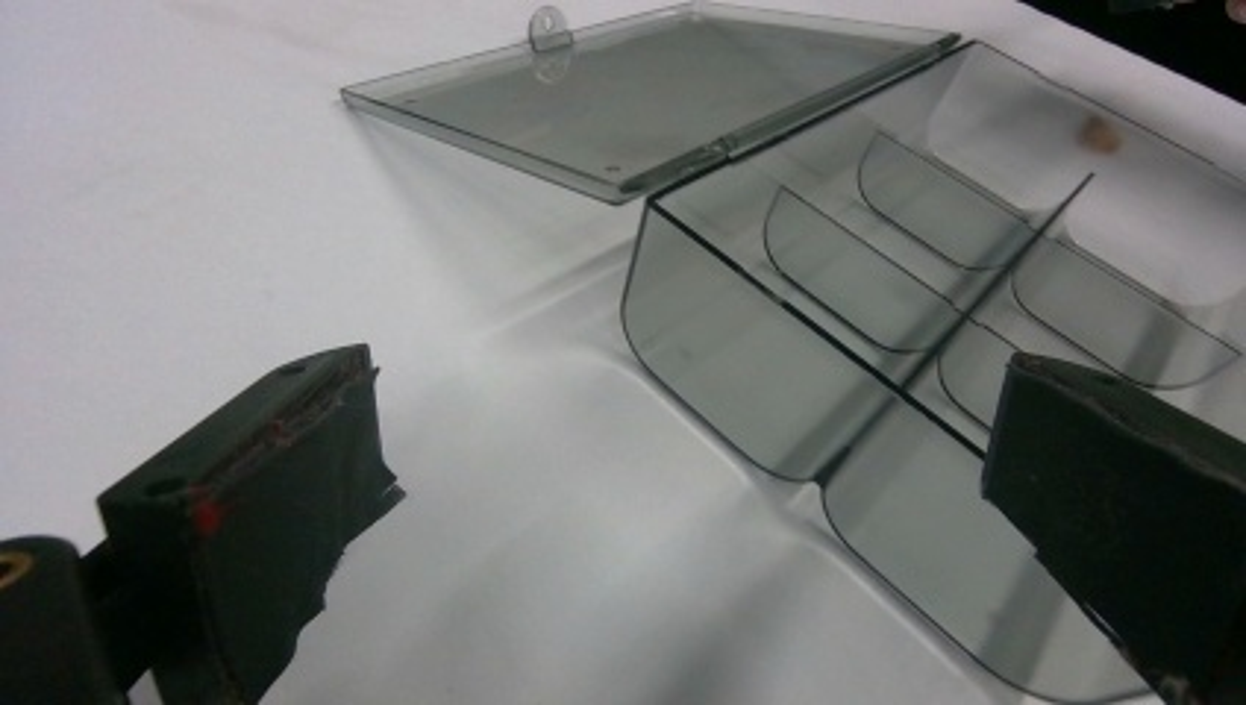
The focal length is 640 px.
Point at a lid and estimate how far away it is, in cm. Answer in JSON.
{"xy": [624, 104], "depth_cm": 23.8}
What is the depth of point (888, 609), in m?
0.13
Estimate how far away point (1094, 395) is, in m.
0.07
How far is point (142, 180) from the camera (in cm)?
16.7
